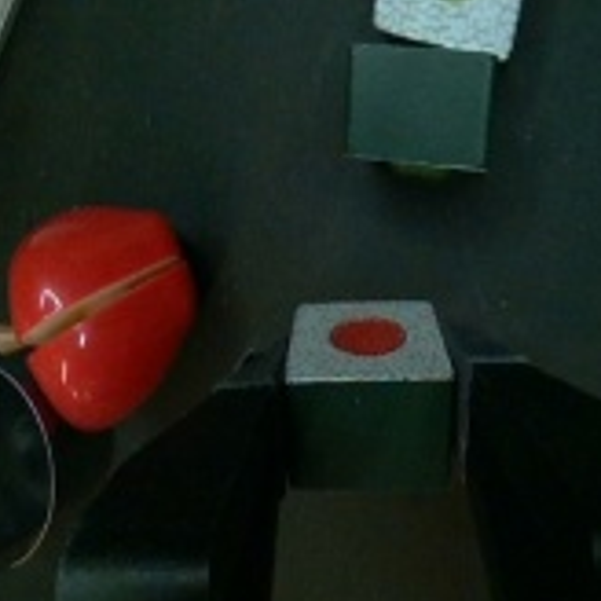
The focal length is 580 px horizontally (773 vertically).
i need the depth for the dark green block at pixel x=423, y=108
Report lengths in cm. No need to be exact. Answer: approx. 15 centimeters
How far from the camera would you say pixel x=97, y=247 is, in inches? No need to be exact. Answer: approx. 7 inches
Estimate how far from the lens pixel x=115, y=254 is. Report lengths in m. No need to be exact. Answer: approx. 0.18 meters
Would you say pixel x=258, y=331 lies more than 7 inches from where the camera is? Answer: yes
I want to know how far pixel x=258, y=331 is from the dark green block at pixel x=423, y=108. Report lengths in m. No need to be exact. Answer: approx. 0.09 meters
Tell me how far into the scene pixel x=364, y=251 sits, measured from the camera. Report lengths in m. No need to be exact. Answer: approx. 0.20 meters
